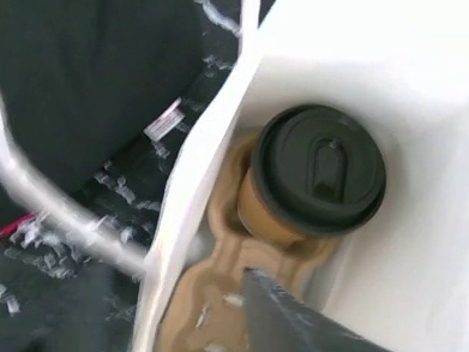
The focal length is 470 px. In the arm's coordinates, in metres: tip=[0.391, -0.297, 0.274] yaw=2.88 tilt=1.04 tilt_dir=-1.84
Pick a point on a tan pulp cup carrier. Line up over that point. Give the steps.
Tan pulp cup carrier: at (202, 346)
Where the gripper would land: (174, 289)
Error right in the image ≈ 0.024 m
Error up in the image ≈ -0.046 m
Image right, in the arm's axes = (cos(yaw), sin(yaw)) = (cos(2.88), sin(2.88)) = (-0.966, 0.259)
Image up, in the arm's axes = (-sin(yaw), cos(yaw)) = (-0.259, -0.966)
Move = error right × image right + error up × image up = 0.024 × (-0.966, 0.259) + (-0.046) × (-0.259, -0.966) = (-0.011, 0.051) m
Goal = tip + move = (0.391, -0.297) + (-0.011, 0.051) = (0.380, -0.246) m
Distance to move = √((-0.011)² + 0.051²) = 0.052 m
Already lined up (within 0.02 m)? 0.052 ≥ 0.02, so no
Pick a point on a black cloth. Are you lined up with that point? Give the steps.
Black cloth: at (96, 40)
Where the gripper would land: (174, 289)
Error right in the image ≈ -0.065 m
Error up in the image ≈ 0.194 m
Image right, in the arm's axes = (cos(yaw), sin(yaw)) = (cos(2.88), sin(2.88)) = (-0.966, 0.259)
Image up, in the arm's axes = (-sin(yaw), cos(yaw)) = (-0.259, -0.966)
Move = error right × image right + error up × image up = -0.065 × (-0.966, 0.259) + 0.194 × (-0.259, -0.966) = (0.013, -0.204) m
Goal = tip + move = (0.391, -0.297) + (0.013, -0.204) = (0.404, -0.501) m
Distance to move = √(0.013² + (-0.204)²) = 0.204 m
Lined up (within 0.02 m)? 0.204 ≥ 0.02, so no
